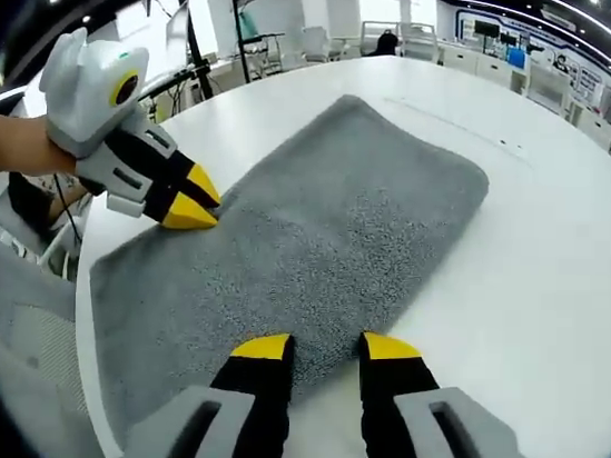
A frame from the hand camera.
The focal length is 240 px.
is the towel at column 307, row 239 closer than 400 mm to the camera Yes
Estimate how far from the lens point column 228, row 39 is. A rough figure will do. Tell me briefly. 3027 mm, roughly.
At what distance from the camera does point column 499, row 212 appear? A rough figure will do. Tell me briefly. The depth is 163 mm.
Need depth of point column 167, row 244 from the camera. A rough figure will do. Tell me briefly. Approximately 175 mm.
